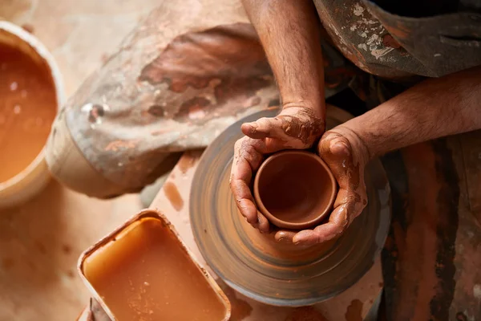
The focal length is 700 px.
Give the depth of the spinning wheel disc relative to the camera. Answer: 0.987 metres
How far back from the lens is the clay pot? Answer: 0.966 metres
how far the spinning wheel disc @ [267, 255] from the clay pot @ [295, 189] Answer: 0.103 metres
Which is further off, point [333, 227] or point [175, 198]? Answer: Point [175, 198]
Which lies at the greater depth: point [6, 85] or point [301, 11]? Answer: Point [6, 85]
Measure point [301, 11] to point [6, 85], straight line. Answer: 0.712 metres
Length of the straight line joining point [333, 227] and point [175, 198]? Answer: 0.268 metres
